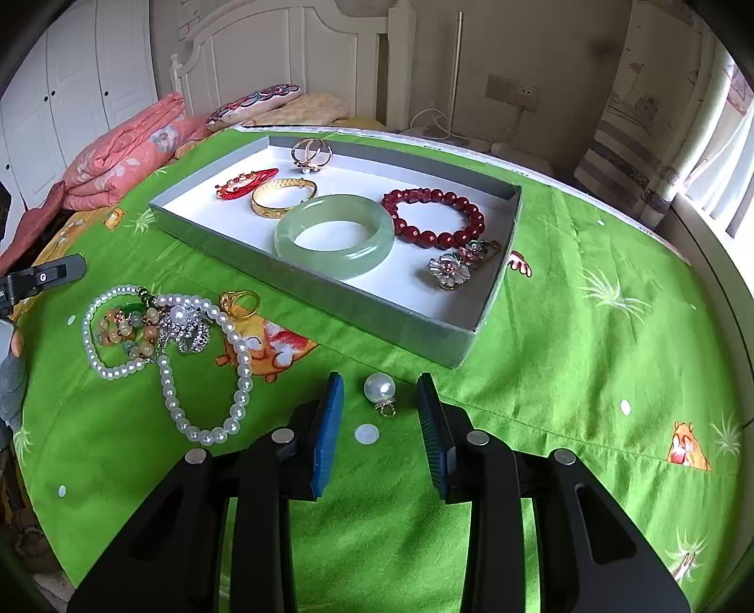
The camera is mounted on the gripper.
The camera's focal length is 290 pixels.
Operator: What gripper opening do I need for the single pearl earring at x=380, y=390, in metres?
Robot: 0.014 m
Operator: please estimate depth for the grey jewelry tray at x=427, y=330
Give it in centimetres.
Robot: 12.3 cm
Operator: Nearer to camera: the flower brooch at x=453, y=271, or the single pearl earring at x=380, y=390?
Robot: the single pearl earring
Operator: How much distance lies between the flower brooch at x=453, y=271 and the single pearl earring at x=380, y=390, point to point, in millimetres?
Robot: 80 mm
